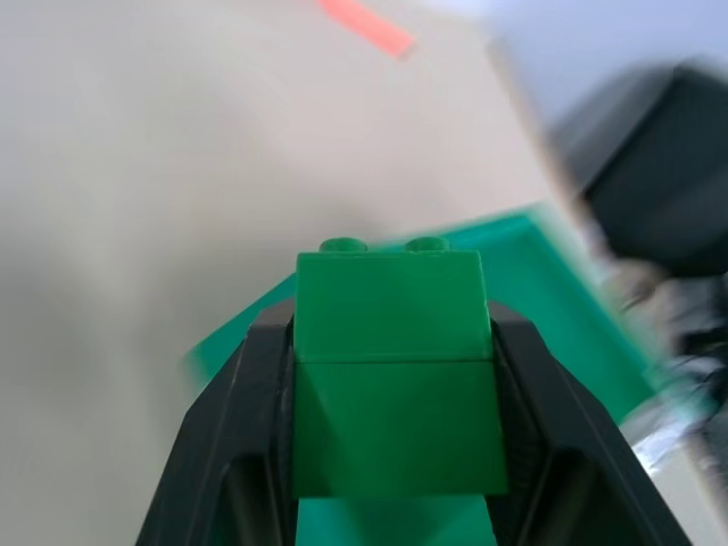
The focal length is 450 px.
What distance separates the green block at 393,369 from the camera? No need to be exact. Tell me briefly. Answer: Approximately 3 inches.
would the green block at 393,369 be more than 0.35 inches across
(Y/N) Answer: Y
